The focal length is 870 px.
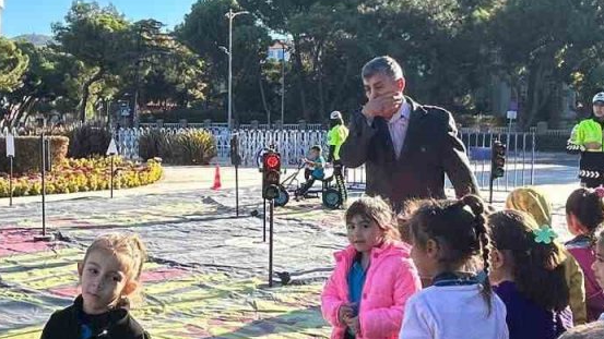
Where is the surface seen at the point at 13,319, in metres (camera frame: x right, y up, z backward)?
(-2.20, -1.15, -6.52)

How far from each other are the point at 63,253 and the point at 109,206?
493cm

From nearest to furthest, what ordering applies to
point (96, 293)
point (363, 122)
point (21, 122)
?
point (96, 293) < point (363, 122) < point (21, 122)

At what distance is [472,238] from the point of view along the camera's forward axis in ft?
9.72

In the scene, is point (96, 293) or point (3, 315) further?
point (3, 315)

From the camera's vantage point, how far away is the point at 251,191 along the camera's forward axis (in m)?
17.4

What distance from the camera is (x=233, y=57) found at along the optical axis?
46.0 meters

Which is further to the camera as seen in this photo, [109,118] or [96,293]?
[109,118]

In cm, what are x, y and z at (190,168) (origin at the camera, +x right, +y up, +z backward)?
(-333, 3, -2580)

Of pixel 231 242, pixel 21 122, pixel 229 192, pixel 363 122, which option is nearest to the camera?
pixel 363 122

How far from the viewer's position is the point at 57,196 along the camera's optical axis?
52.4 feet

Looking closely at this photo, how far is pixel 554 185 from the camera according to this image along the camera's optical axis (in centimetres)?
2054

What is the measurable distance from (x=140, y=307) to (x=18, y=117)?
1444 inches

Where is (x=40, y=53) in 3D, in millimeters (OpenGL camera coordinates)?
(-15089, 6694, -49275)

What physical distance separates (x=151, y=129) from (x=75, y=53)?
16300 mm

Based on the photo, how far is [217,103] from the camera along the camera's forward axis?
162ft

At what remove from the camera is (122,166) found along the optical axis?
19681 mm

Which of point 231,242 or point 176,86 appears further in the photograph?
point 176,86

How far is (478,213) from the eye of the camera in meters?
3.08

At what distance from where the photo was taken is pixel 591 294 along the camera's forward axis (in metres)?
4.12

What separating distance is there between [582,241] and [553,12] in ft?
129

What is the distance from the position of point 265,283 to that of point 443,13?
34.1 m

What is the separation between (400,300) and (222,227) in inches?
349
